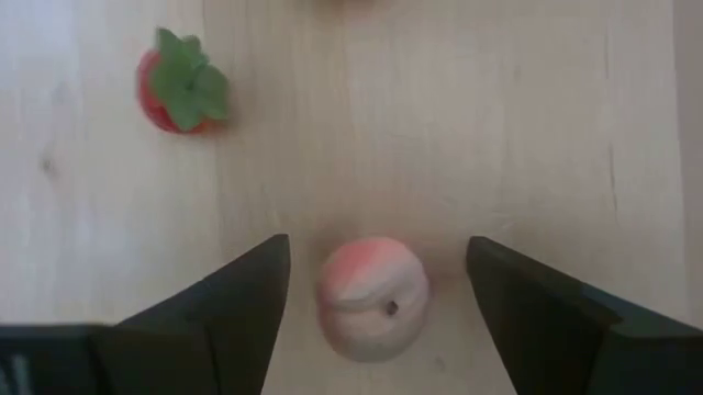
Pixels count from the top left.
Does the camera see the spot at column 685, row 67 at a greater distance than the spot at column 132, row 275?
Nope
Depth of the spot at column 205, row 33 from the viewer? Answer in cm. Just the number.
12.0
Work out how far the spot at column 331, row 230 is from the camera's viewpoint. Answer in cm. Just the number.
11.6
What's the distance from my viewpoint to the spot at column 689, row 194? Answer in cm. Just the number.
10.2
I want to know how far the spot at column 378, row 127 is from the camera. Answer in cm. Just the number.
11.3
